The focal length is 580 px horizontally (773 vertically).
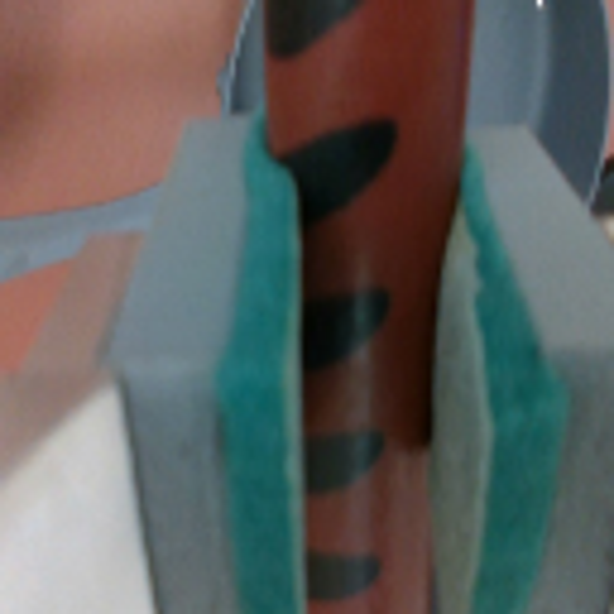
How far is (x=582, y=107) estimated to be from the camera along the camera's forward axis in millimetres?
252

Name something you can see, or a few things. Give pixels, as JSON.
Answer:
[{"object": "brown sausage", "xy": [362, 314]}]
